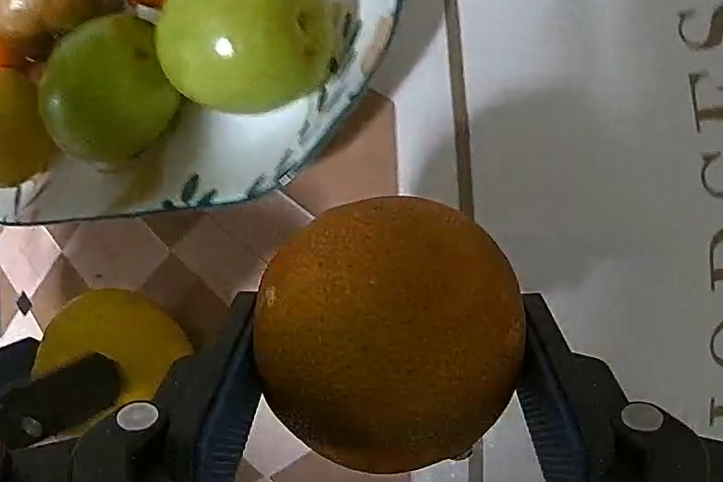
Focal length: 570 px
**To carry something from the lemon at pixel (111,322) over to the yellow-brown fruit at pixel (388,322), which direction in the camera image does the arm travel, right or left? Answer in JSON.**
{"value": "right"}

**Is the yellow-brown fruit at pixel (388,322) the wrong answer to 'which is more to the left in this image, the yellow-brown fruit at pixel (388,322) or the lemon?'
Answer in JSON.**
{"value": "yes"}

